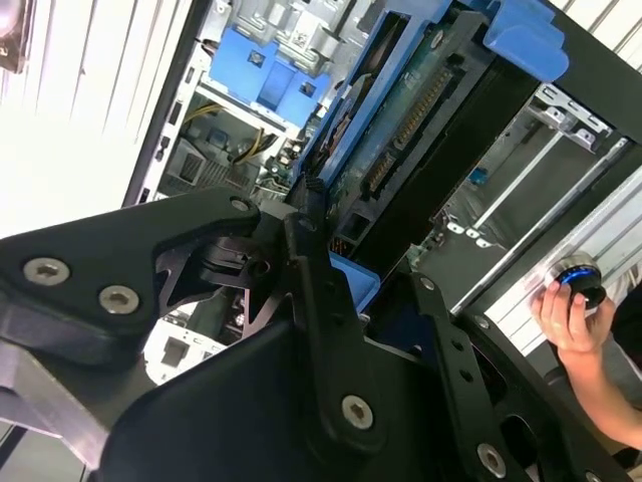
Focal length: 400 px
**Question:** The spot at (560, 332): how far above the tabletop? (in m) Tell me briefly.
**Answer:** Its height is 0.065 m.

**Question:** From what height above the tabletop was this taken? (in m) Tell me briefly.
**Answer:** The camera is at 0.486 m.

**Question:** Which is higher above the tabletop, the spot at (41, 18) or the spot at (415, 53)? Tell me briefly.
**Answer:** It's the spot at (415, 53).

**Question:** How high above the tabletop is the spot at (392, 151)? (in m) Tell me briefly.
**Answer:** It's 0.376 m up.

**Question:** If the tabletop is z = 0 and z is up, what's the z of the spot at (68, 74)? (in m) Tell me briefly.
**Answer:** It's 0.000 m up.

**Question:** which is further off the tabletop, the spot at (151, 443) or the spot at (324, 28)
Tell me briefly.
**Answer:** The spot at (151, 443) is higher.

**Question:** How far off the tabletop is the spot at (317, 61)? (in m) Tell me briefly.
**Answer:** Its height is 0.167 m.

